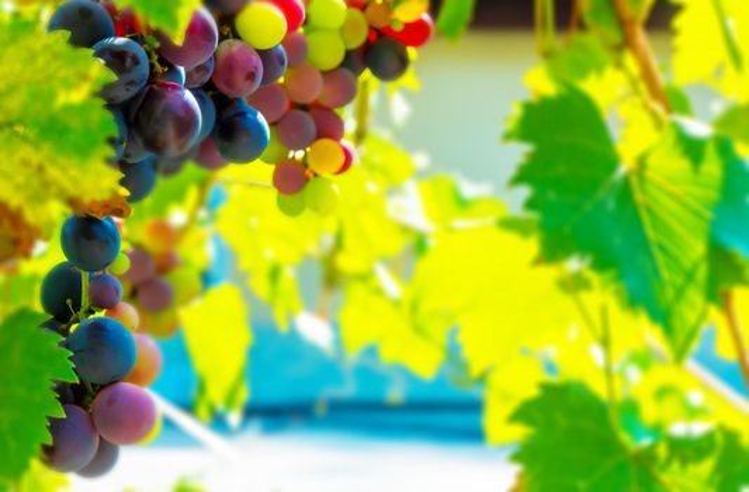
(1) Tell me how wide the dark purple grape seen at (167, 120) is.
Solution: 18 millimeters.
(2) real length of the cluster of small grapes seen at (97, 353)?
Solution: 76 millimeters.
